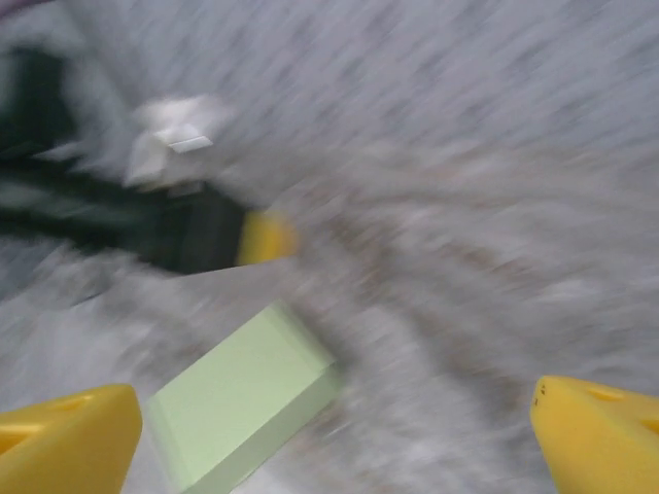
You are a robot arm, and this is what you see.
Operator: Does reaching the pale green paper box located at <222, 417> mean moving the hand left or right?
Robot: left
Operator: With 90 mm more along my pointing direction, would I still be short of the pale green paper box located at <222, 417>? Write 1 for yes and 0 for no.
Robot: 1
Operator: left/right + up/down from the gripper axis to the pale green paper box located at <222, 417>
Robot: left: 92 mm; down: 203 mm
